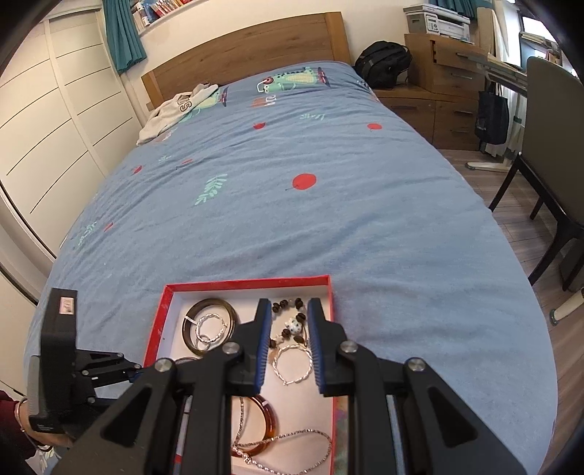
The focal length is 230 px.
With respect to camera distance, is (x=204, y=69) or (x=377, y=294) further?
(x=204, y=69)

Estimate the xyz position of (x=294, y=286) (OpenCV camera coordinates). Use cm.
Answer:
(0.6, 4.1, 22.6)

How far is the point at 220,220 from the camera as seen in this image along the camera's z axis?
0.37 m

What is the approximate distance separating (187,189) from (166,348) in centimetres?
36.9

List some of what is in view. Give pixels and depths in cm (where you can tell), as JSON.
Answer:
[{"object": "bead bracelet", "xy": [292, 323]}, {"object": "chair", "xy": [551, 146]}, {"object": "white garment", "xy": [175, 110], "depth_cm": 104.7}, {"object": "red box", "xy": [248, 283], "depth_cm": 23.2}, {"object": "blue bedcover", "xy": [292, 205], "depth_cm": 35.0}]

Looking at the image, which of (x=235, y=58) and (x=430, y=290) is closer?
(x=430, y=290)

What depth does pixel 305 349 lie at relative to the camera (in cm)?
20.4

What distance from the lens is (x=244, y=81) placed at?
105.2 centimetres

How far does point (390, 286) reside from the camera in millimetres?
219

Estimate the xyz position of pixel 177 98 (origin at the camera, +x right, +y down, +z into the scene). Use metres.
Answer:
(-0.731, -0.970, 1.100)

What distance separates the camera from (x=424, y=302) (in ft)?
0.64

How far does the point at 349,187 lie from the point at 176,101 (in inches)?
53.36

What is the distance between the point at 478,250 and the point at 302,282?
0.794 feet

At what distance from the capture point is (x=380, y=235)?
0.27 meters

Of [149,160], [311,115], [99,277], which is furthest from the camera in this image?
[149,160]

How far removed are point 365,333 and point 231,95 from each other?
4.267 ft

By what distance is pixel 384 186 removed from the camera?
0.33 meters

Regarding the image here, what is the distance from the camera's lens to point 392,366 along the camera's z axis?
6.9 centimetres
